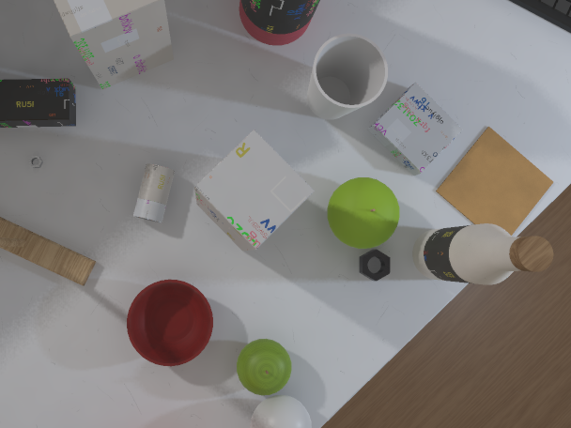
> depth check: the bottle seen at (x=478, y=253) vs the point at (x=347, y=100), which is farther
point at (x=347, y=100)
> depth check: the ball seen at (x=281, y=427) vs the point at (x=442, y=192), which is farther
point at (x=442, y=192)
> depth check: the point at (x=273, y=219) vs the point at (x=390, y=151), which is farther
point at (x=390, y=151)
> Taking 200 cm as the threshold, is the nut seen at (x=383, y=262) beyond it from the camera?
Nope
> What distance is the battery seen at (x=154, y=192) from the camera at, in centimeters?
70.8
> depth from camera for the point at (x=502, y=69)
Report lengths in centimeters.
80.3
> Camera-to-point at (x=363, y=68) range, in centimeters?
71.3
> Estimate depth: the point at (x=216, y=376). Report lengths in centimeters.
73.6
